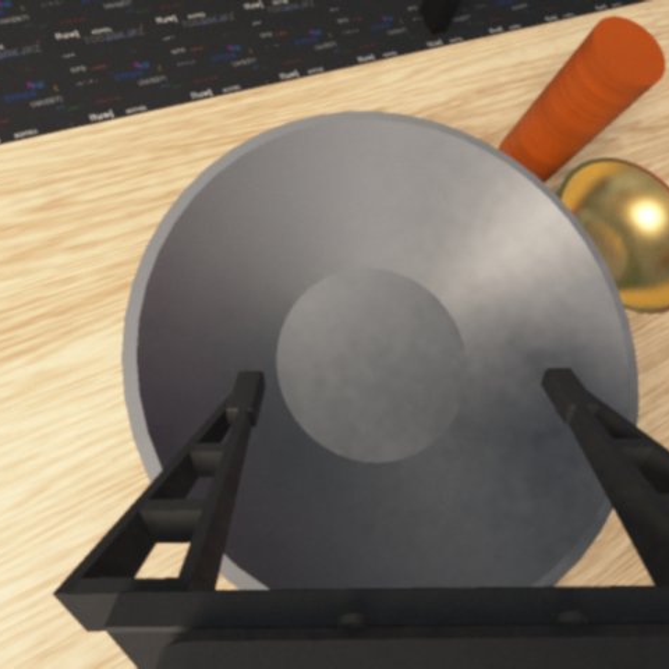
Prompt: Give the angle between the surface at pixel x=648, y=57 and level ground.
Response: Around 0°.

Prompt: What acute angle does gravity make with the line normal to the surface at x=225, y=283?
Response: Around 47°.

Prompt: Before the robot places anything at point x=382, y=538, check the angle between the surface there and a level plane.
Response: Around 47°.

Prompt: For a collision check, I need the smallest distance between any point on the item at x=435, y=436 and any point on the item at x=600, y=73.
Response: Around 4.8 cm.

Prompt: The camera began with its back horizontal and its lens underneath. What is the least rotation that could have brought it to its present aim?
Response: Around 17°.

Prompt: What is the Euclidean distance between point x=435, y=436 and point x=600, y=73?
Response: Around 18.1 cm.

